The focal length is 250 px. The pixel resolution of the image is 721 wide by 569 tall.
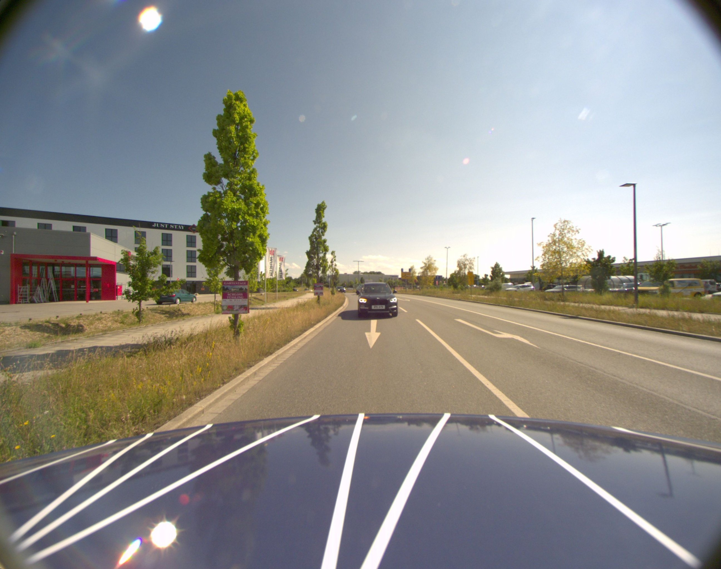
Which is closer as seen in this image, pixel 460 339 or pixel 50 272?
pixel 460 339

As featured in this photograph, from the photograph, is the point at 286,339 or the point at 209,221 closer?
the point at 209,221

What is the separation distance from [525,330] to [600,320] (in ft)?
15.2

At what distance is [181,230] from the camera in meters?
52.1

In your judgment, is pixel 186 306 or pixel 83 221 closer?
pixel 186 306

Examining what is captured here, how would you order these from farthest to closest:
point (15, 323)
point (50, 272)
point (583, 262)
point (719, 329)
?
point (50, 272) → point (583, 262) → point (15, 323) → point (719, 329)

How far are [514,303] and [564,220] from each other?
11.4 meters

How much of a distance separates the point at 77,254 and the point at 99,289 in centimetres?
511

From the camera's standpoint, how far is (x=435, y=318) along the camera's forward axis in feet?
38.1

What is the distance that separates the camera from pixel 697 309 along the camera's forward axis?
481 inches

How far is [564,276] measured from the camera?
22.5 metres

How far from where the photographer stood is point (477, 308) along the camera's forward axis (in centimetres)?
1649

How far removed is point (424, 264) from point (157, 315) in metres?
46.7

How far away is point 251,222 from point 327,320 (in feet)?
19.2

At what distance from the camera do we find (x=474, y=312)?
554 inches

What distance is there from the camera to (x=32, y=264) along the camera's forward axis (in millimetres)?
23636

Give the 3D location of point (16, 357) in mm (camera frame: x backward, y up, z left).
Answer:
(-5599, -1541, 7643)

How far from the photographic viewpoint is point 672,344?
693 cm

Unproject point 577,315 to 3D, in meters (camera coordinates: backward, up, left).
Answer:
(-11.92, -1.34, -10.13)

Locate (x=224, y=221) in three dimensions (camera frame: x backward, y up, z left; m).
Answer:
(-5.86, 1.53, 3.17)

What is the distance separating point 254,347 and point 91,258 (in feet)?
96.9

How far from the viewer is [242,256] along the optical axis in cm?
610

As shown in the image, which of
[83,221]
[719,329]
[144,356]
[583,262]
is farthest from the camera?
[83,221]
